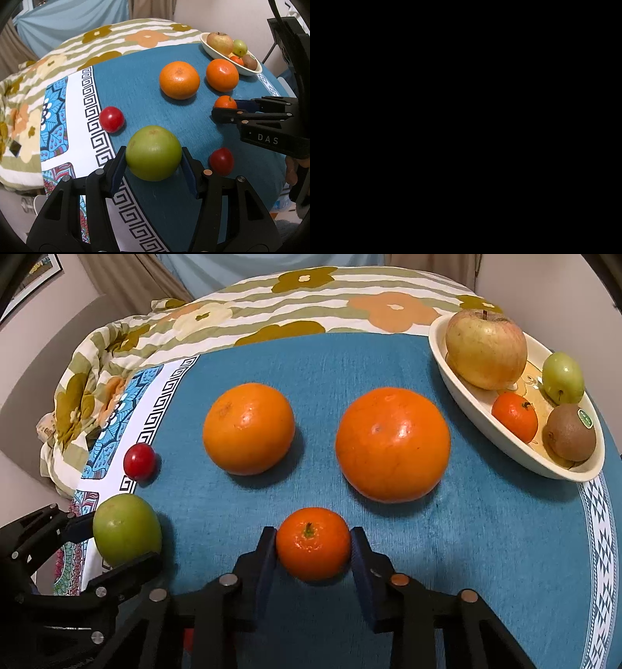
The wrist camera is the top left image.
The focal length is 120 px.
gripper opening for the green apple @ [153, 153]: 0.048 metres.
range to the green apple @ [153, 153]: 0.088 metres.
